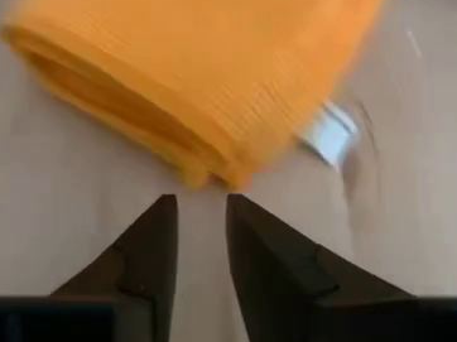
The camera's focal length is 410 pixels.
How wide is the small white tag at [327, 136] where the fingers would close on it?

Looks like 16 mm.

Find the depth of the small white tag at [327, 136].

Approximately 152 mm.

